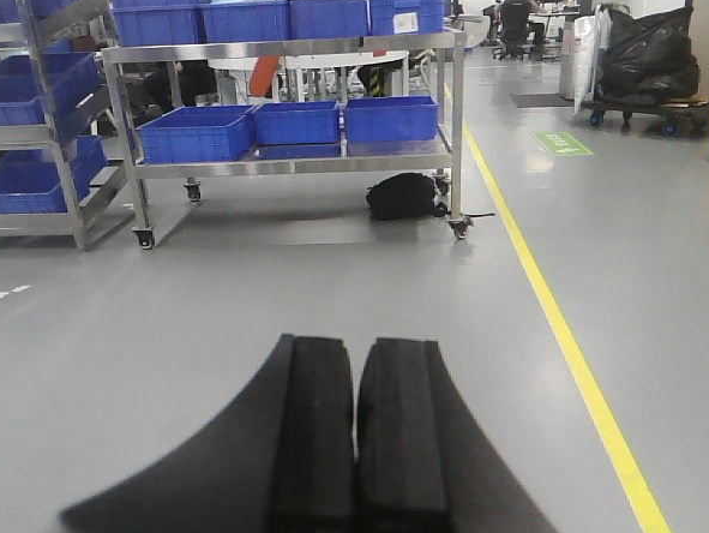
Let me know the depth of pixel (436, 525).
0.073 meters
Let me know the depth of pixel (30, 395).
1.682 meters
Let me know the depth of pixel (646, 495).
1.302 meters
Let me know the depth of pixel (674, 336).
1.849 meters
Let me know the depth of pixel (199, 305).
2.115 meters
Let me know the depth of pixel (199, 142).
2.471 meters
